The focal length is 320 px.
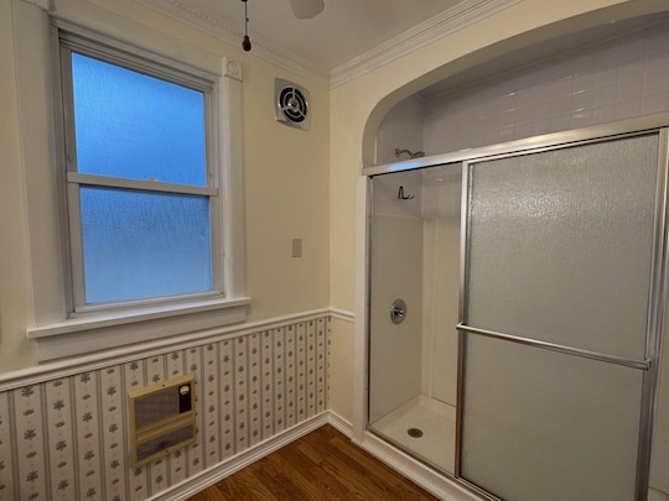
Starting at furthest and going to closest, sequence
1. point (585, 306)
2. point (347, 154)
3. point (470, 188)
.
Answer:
point (347, 154)
point (470, 188)
point (585, 306)

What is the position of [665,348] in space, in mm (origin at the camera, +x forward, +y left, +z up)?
(1508, -1636, -484)

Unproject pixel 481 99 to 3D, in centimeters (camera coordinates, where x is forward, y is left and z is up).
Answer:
(223, -103, 106)

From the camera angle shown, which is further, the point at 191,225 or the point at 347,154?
the point at 347,154

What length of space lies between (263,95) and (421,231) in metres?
1.43

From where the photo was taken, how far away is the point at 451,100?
2.36 meters

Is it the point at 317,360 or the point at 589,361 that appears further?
the point at 317,360

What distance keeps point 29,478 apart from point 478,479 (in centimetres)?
191

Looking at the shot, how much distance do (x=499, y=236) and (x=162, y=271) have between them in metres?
1.62

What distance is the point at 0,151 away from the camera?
3.86ft

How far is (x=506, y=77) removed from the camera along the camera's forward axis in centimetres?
210

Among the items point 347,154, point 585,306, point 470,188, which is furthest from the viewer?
point 347,154

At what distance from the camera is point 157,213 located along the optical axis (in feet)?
5.20

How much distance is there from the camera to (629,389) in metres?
1.12

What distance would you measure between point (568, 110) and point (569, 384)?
1.57 m

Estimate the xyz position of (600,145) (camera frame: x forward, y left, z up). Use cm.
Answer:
(115, -98, 39)

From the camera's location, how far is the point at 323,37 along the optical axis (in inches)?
69.9

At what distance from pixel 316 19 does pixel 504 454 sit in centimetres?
229

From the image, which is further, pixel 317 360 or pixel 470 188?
pixel 317 360

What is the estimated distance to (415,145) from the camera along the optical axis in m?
2.46

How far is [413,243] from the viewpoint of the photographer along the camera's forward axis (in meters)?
2.35

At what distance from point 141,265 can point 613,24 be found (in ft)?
8.69

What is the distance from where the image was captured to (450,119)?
2.38 metres
